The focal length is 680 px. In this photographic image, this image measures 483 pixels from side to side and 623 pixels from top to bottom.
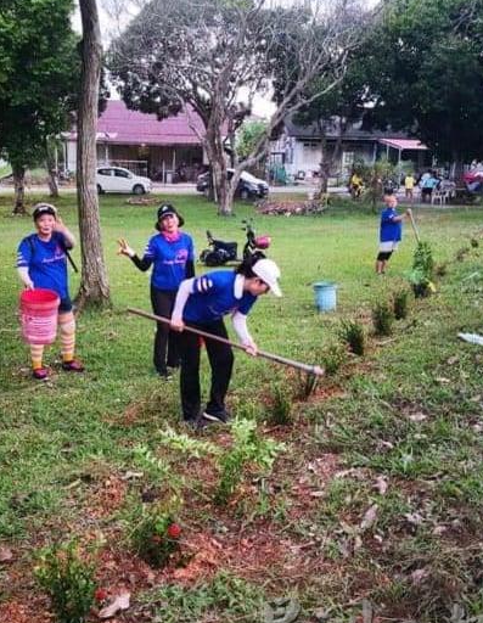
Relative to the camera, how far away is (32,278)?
20.1 feet

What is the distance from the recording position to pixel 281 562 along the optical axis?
3.38 meters

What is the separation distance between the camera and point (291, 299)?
9.96 metres

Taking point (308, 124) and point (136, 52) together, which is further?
point (308, 124)

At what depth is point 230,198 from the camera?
26761 mm

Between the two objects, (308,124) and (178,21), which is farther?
(308,124)

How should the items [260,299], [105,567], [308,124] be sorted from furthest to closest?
[308,124] > [260,299] > [105,567]

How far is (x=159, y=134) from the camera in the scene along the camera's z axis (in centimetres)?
4511

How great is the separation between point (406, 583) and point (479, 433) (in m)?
1.73

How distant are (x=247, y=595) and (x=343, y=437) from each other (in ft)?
5.77

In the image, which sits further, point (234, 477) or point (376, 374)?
point (376, 374)

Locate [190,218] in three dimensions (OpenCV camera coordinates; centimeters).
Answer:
(-191, -348, 2541)

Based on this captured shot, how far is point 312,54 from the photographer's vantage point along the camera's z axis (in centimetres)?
2508

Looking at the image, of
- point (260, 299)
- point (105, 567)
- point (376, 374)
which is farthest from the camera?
point (260, 299)

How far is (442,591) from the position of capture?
3060 millimetres

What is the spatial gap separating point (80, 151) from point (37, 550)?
19.6 ft

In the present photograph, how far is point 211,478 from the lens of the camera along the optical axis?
4.24 metres

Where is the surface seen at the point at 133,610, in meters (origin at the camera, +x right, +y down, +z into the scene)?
(-0.49, 1.35, 3.03)

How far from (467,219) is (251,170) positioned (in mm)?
23906

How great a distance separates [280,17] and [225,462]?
23.2 meters

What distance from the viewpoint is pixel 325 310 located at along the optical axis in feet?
29.5

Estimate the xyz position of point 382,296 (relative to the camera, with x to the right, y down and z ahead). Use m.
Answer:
(2.04, -0.22, 9.82)

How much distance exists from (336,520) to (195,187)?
3889cm
